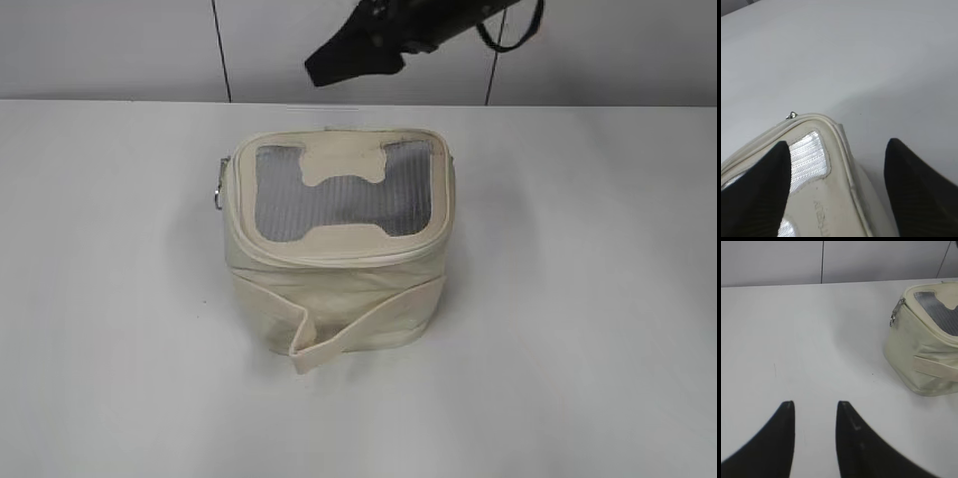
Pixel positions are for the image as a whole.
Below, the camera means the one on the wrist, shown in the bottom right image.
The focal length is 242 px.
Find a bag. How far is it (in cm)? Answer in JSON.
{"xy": [925, 349], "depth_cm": 37.6}
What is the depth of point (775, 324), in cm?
59.3
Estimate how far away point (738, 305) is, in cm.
65.4
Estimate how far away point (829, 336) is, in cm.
55.6
